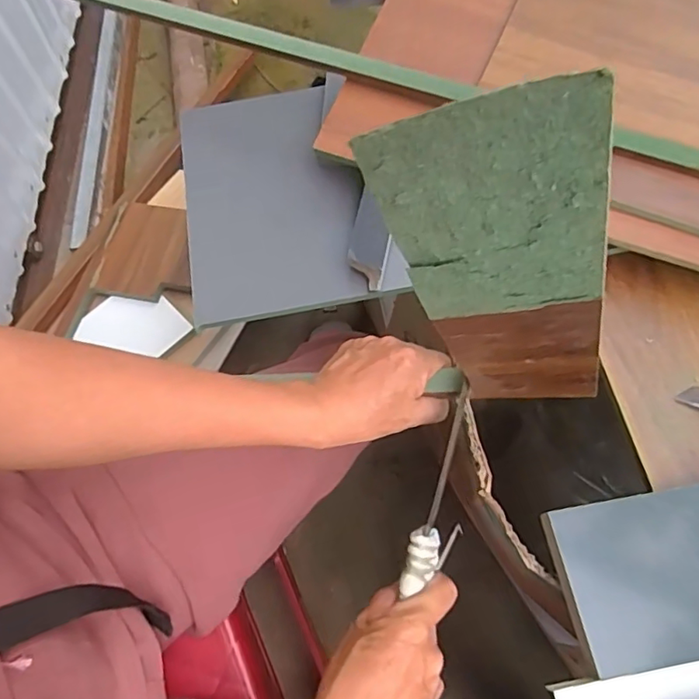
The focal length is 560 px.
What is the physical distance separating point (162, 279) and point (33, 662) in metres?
0.67

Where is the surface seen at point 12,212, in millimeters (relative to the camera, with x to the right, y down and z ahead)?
(-579, -236, 968)

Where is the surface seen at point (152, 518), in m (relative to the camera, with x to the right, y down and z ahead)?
(-0.134, 0.115, 0.384)

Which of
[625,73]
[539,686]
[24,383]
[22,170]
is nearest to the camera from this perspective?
[24,383]

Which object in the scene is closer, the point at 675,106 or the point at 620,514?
the point at 620,514

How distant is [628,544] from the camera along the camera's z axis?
35.5cm

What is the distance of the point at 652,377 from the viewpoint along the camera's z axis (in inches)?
16.39

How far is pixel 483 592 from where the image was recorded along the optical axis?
0.89 meters

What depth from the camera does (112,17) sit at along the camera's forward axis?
123.3 centimetres

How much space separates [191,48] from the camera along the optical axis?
4.012ft

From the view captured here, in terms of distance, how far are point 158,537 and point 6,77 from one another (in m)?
1.02

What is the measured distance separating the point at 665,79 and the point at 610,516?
35.1cm

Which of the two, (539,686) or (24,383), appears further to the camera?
(539,686)

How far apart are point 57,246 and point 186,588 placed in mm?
890

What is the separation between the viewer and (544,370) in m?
0.34

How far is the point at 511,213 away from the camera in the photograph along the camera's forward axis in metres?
0.20

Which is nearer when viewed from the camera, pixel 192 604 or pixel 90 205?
pixel 192 604

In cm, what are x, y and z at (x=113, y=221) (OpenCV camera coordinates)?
(-39.8, -21.6, 95.0)

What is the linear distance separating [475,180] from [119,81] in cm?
129.5

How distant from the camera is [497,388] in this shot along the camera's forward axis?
1.235 feet

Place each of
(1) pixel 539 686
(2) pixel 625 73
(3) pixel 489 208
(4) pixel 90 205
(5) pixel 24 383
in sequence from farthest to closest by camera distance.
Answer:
(4) pixel 90 205, (1) pixel 539 686, (2) pixel 625 73, (5) pixel 24 383, (3) pixel 489 208

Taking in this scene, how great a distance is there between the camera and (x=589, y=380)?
0.34 meters

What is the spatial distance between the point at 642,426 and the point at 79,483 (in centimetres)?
39.1
